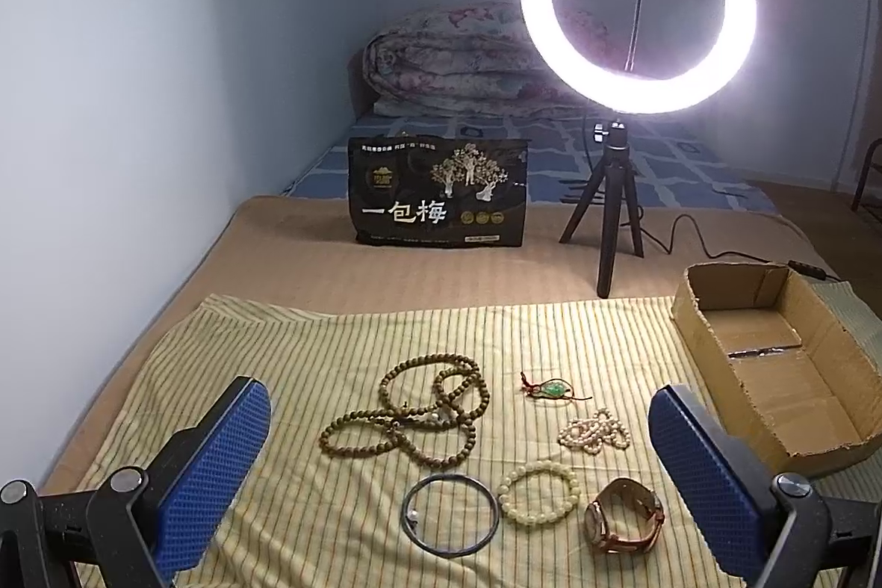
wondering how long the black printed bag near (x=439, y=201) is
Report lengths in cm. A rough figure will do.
23 cm
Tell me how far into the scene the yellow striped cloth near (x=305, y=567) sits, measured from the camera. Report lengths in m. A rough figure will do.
0.25 m
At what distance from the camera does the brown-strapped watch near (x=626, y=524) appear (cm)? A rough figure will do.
28 cm
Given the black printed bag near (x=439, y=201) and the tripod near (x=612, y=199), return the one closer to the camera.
the tripod
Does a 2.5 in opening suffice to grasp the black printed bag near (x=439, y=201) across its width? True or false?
false
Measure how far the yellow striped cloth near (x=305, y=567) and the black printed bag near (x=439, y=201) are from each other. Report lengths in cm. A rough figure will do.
45 cm
